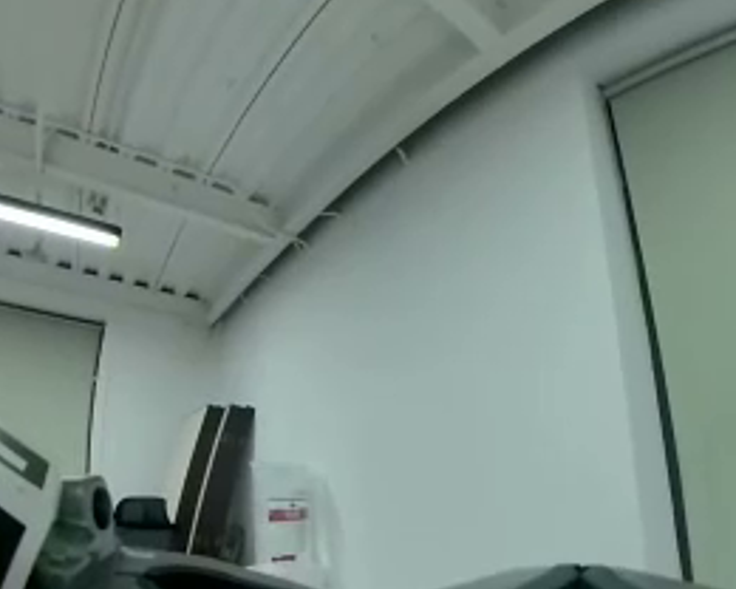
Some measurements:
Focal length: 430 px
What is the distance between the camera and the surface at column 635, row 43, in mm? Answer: 1147 mm
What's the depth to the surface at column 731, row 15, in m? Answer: 0.910 m
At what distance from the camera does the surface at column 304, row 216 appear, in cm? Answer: 260.4 cm
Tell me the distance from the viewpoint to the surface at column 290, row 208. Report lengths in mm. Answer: 2715 mm
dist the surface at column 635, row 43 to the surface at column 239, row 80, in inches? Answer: 65.2 in
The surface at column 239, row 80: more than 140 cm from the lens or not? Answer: yes
